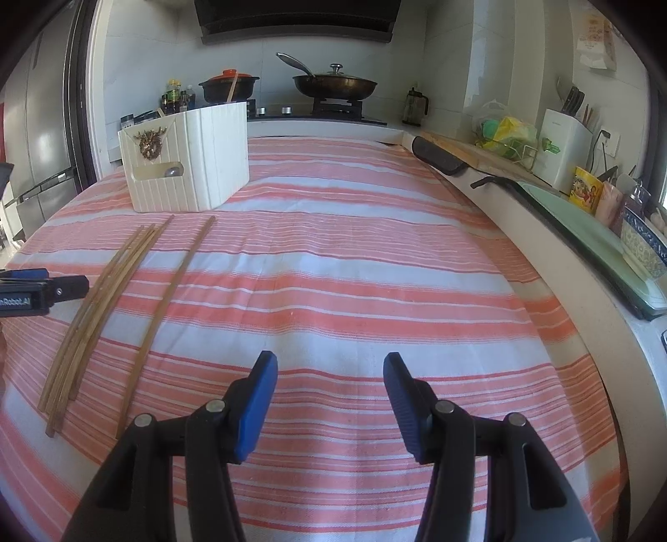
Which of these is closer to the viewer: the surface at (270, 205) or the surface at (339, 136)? The surface at (270, 205)
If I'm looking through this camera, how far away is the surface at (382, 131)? ~63.5 centimeters
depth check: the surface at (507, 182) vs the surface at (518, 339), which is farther The surface at (507, 182)
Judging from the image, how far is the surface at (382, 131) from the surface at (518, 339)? ~68.9 centimeters
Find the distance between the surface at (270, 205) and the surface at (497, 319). ~26.0 centimeters
